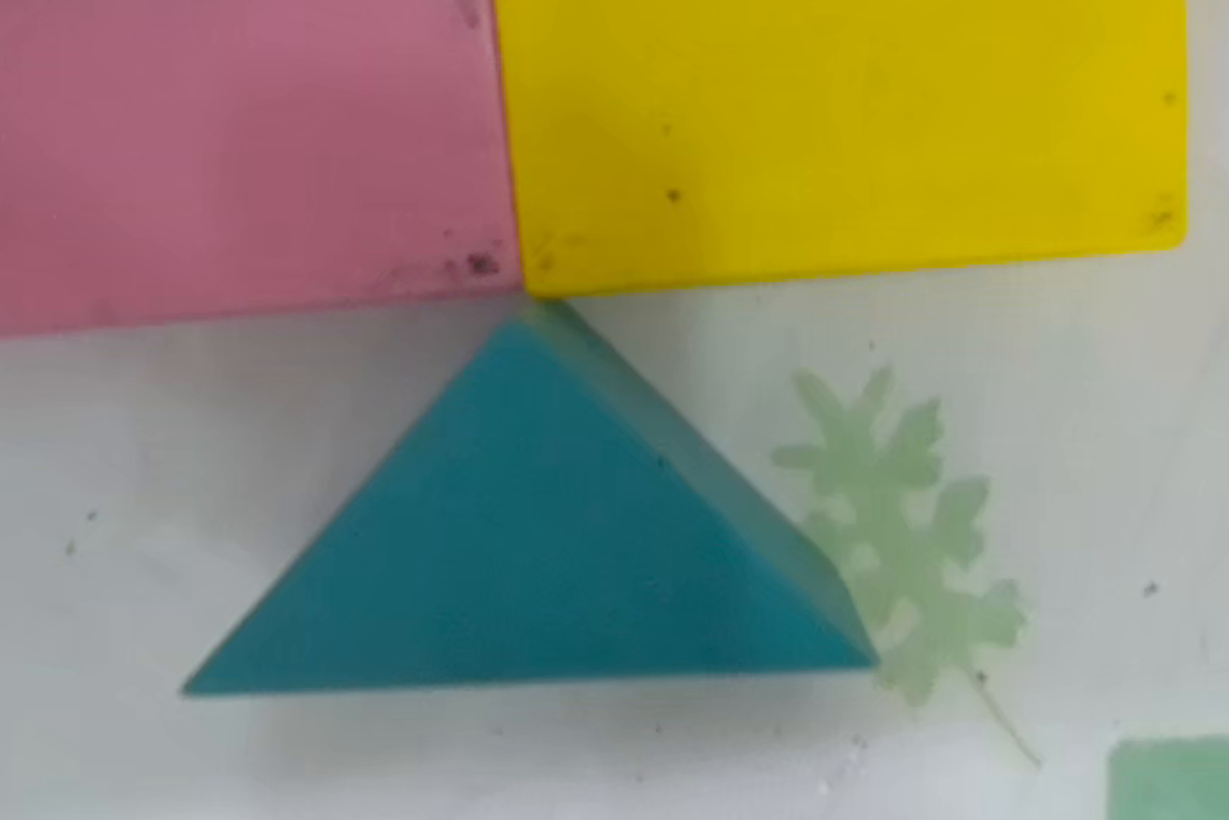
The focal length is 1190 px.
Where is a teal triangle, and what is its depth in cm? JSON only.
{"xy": [528, 544], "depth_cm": 9.5}
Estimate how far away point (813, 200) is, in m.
0.106
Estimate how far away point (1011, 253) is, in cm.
10.8
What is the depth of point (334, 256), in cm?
10.4
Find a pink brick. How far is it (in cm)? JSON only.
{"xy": [136, 126], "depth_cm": 10.0}
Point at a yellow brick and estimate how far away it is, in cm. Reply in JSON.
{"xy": [845, 83], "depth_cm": 10.4}
